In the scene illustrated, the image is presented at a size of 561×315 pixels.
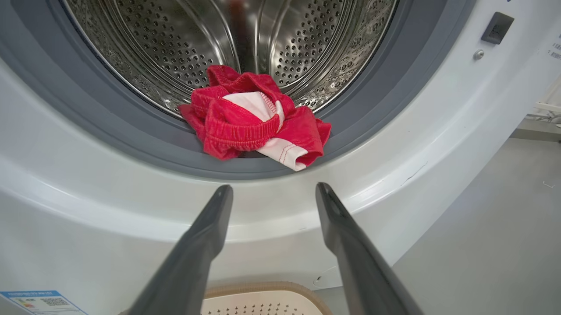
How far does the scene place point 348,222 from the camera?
0.250ft

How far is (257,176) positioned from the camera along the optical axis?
0.211m

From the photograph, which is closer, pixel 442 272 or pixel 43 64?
pixel 43 64

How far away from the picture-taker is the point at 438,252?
0.525 meters

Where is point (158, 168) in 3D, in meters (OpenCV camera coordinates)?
(-0.104, 0.014, 0.187)

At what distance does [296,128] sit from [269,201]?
90mm

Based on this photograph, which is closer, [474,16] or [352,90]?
[474,16]

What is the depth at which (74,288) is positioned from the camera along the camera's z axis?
24.6 centimetres

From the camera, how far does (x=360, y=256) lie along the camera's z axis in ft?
0.212

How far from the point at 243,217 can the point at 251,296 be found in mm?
120

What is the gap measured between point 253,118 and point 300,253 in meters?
0.189

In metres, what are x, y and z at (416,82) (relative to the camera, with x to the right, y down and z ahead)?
(0.117, -0.060, 0.181)

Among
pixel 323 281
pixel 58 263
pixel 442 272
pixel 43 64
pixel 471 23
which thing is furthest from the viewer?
pixel 442 272

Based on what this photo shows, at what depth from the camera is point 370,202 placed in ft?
0.818

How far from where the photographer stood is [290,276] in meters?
0.315

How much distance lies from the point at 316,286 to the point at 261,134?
12.06 inches

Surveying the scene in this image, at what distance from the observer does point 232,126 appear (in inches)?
7.34
